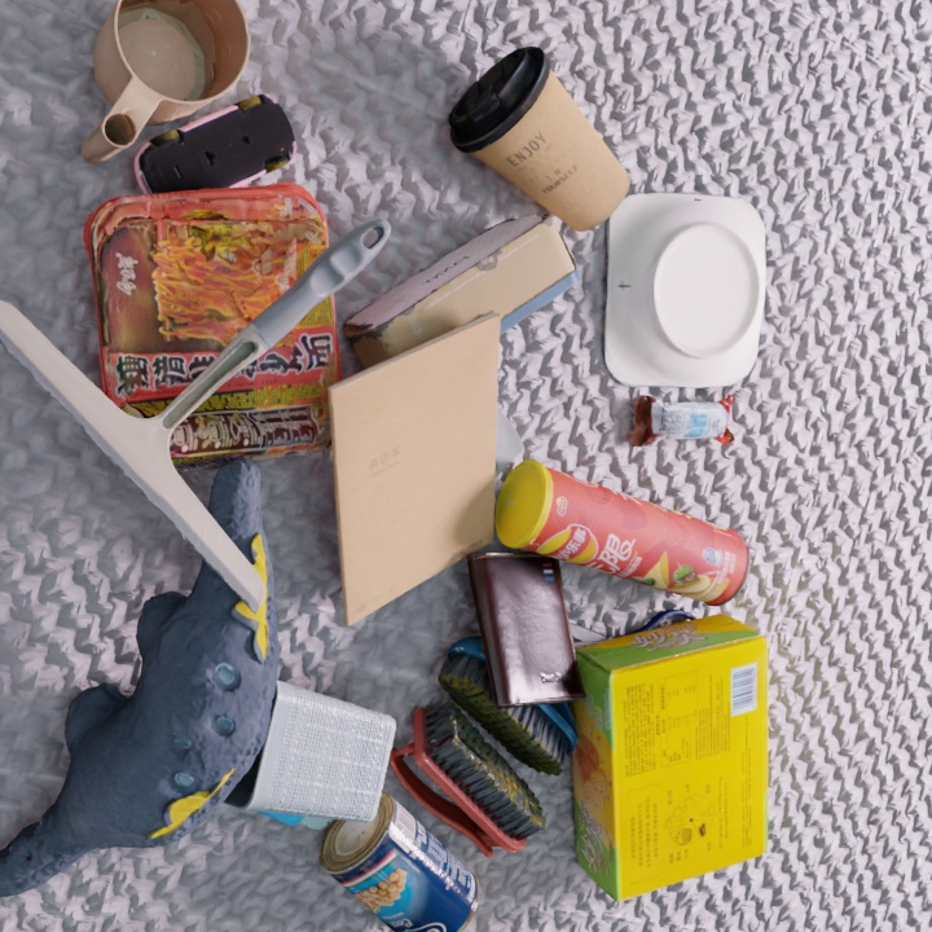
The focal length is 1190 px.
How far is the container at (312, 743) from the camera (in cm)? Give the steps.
Edge pixels: (262, 749), (383, 787)
Physical size across the view ≈ 9.3 cm
Size in the image = sqrt((383 - 262)^2 + (787 - 749)^2) = 127 px
Distance = focal length * physical size / size in the image = 1190 * 9.3 / 127 = 87.1 cm
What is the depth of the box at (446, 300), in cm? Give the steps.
Edge pixels: (359, 363), (563, 237)
Physical size across the view ≈ 17.8 cm
Size in the image = sqrt((563 - 359)^2 + (363 - 237)^2) = 240 px
Distance = focal length * physical size / size in the image = 1190 * 17.8 / 240 = 88.3 cm
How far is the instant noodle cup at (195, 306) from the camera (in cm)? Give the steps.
Edge pixels: (200, 190), (200, 466)
Physical size across the view ≈ 18.9 cm
Size in the image = 466 - 190 = 276 px
Distance = focal length * physical size / size in the image = 1190 * 18.9 / 276 = 81.5 cm
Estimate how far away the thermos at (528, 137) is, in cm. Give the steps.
Edge pixels: (483, 73), (591, 228)
Physical size across the view ≈ 14.3 cm
Size in the image = sqrt((591 - 483)^2 + (228 - 73)^2) = 189 px
Distance = focal length * physical size / size in the image = 1190 * 14.3 / 189 = 90.0 cm
